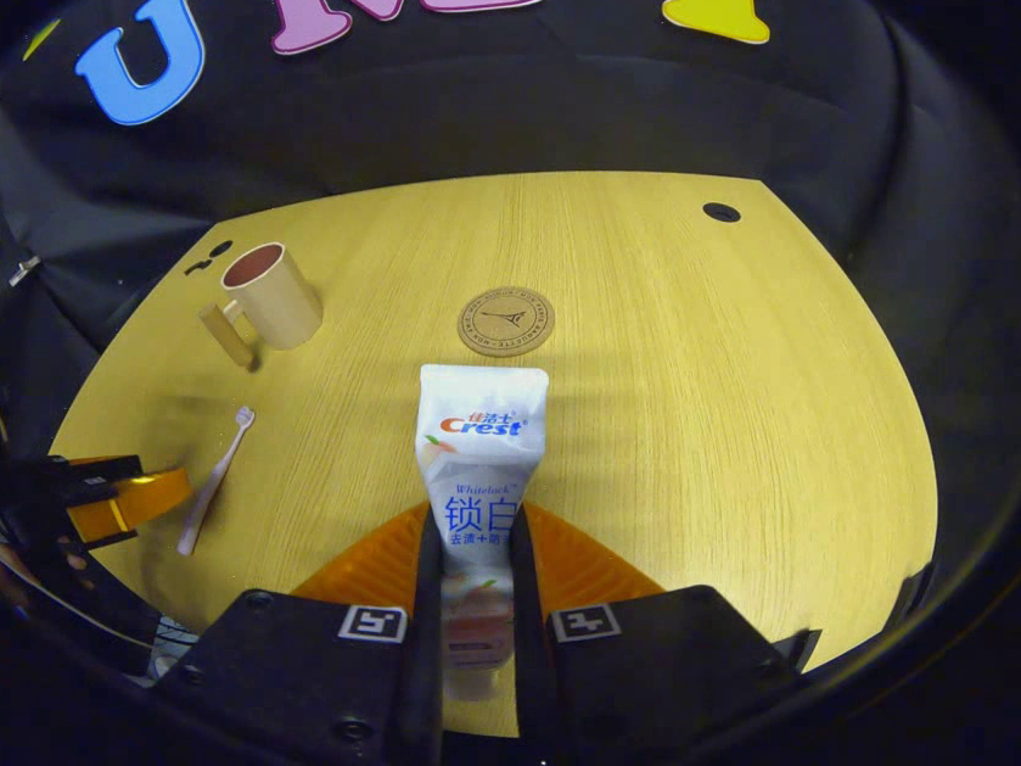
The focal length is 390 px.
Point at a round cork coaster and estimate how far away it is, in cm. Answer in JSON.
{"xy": [506, 320], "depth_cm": 36.4}
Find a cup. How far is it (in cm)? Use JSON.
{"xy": [273, 297], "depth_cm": 34.1}
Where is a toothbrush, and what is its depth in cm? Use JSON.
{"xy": [216, 482], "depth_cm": 28.5}
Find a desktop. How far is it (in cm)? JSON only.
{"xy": [714, 401], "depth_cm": 25.8}
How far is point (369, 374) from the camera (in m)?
0.352
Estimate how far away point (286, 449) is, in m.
0.306
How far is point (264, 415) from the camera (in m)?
0.336
